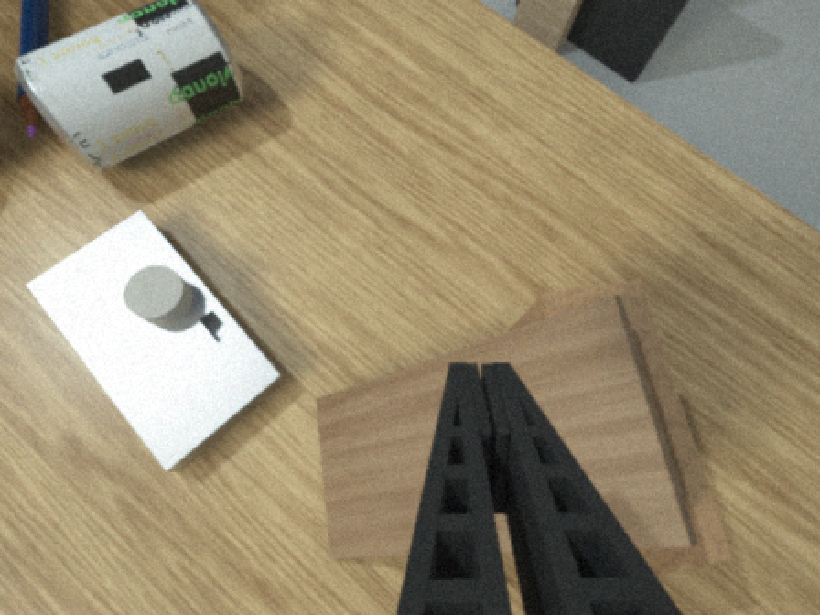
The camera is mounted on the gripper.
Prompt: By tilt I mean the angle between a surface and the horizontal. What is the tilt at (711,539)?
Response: 0 degrees

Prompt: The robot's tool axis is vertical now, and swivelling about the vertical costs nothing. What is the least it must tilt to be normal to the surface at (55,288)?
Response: 0 degrees

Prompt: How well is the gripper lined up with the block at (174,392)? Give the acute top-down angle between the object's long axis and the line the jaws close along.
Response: 46 degrees

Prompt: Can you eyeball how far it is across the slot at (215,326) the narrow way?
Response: 1 centimeter

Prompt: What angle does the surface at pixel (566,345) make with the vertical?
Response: 41 degrees

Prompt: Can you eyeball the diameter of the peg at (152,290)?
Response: 3 centimeters

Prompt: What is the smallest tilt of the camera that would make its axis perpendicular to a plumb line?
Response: 73 degrees

